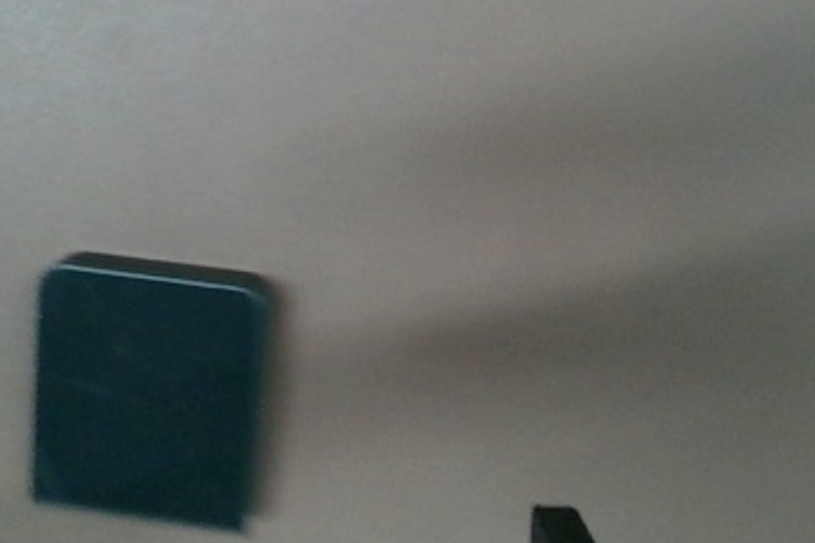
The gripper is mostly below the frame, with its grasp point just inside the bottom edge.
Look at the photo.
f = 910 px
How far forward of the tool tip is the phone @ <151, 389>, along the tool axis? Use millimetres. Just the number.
115
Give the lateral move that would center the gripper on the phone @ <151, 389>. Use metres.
0.044 to the left
